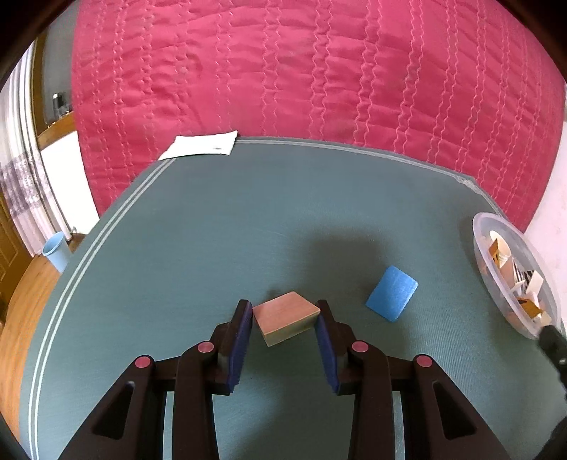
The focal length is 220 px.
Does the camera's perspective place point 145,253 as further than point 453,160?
No

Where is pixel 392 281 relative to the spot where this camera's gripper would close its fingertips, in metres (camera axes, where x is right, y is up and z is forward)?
(0.084, 0.009, 0.023)

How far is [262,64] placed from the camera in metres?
0.320

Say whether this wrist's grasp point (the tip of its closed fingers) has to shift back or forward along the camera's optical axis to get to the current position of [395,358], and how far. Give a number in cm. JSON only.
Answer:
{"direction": "back", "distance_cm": 5.9}

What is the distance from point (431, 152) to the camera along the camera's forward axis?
1.335 feet

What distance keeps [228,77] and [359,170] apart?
33.1cm

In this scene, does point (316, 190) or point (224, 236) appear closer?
point (224, 236)

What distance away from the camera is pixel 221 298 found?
162 mm

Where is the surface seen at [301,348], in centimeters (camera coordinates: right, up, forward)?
(1.1, -6.8, 13.7)

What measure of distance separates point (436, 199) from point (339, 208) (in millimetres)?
201

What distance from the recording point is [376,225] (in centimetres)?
23.5

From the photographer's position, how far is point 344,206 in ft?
0.841

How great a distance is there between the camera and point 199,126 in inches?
16.13

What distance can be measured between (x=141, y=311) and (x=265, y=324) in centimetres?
11.5

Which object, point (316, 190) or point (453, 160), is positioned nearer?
point (316, 190)

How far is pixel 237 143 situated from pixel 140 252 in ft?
1.000

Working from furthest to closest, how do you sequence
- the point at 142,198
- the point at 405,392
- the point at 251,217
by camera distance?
1. the point at 142,198
2. the point at 251,217
3. the point at 405,392

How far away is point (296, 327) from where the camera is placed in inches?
4.08

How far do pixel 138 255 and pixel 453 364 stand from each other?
306 mm

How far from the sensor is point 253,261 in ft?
0.623

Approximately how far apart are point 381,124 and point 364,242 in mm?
344

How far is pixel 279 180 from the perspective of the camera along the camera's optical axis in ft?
0.959

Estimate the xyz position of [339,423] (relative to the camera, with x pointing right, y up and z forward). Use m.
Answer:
(0.034, -0.108, 0.099)

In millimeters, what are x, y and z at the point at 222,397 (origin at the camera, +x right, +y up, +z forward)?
(-39, -93, 109)

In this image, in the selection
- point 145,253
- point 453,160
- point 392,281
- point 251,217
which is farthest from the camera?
point 453,160

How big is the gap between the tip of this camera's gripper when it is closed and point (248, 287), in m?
0.050

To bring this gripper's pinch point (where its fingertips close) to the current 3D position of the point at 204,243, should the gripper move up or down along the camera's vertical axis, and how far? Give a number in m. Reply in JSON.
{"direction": "up", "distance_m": 0.039}
